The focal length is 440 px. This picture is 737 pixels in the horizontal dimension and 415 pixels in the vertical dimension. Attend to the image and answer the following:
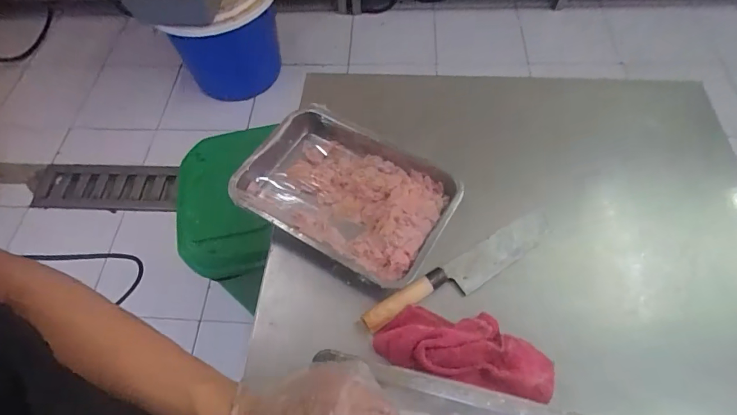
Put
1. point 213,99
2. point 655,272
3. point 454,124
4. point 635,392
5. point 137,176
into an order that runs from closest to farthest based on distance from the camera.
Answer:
1. point 635,392
2. point 655,272
3. point 454,124
4. point 137,176
5. point 213,99

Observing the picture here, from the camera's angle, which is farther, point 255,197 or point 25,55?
point 25,55

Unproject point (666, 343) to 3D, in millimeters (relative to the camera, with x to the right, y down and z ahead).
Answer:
(380, 174, 587)

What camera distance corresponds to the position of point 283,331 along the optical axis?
59.3 centimetres

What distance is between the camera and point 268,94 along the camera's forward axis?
2.016 meters

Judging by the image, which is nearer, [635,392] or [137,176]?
[635,392]

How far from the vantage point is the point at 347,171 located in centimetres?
68.3

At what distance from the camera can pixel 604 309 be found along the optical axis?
1.968 ft

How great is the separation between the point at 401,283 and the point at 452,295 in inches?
3.24

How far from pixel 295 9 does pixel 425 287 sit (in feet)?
7.851

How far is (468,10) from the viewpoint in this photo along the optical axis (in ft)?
8.744

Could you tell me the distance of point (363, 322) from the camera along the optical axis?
22.79 inches

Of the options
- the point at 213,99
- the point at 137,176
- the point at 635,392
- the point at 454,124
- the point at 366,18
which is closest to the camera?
the point at 635,392

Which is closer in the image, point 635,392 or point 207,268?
point 635,392

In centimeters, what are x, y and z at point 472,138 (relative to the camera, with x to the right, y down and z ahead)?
(22.5, -14.9, 95.9)

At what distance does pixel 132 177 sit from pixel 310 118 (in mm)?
1362

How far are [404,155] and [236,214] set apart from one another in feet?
1.459

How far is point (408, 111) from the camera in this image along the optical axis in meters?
0.932

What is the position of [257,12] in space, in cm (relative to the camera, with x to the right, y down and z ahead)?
(-44.2, -77.9, 170.9)

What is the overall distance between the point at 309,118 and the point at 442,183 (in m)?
0.244

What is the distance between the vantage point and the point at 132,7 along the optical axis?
1548 mm

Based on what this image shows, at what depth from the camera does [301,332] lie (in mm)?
593

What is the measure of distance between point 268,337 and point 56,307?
295mm
